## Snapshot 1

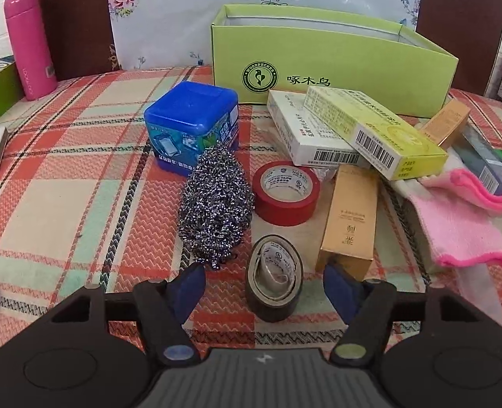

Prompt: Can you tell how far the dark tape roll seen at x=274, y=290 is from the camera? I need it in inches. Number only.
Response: 5.6

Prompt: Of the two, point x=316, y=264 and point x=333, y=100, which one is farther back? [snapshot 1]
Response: point x=333, y=100

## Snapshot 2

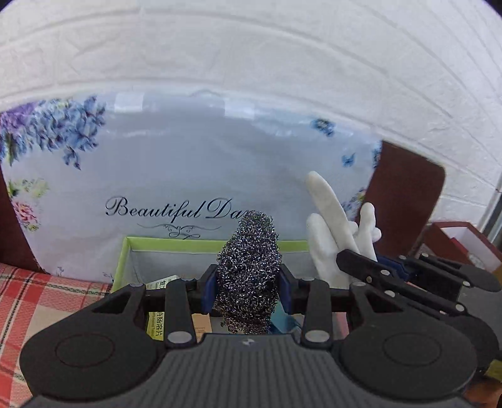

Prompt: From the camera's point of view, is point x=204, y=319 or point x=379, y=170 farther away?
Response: point x=379, y=170

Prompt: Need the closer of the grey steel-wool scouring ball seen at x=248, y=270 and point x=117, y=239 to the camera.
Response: grey steel-wool scouring ball seen at x=248, y=270

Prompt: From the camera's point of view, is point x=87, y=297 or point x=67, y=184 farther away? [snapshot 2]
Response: point x=87, y=297

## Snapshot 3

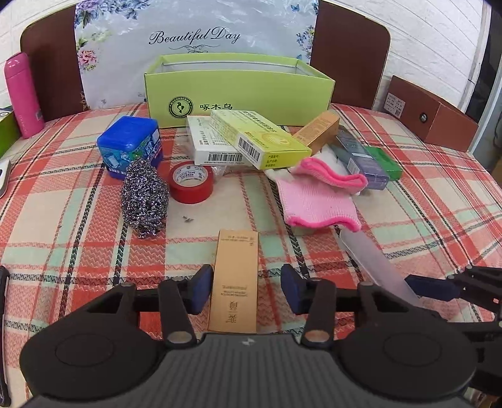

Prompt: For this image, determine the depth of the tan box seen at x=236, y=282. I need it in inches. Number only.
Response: 5.5

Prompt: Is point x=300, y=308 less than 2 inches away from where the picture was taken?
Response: no

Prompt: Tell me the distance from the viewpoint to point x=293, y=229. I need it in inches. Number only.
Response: 8.4

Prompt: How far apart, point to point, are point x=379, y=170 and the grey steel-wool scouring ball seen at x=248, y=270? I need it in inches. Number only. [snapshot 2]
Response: 9.8

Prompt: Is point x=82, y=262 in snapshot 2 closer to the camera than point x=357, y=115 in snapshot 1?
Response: no

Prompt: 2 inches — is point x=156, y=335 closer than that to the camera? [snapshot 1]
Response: no

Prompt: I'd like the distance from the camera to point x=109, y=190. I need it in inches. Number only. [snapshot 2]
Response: 8.6

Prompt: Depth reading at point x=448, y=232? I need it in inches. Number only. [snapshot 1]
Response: 5.7

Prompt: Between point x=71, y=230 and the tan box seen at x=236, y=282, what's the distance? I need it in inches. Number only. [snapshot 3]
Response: 7.0

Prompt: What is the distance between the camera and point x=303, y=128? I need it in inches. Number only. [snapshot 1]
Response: 8.4

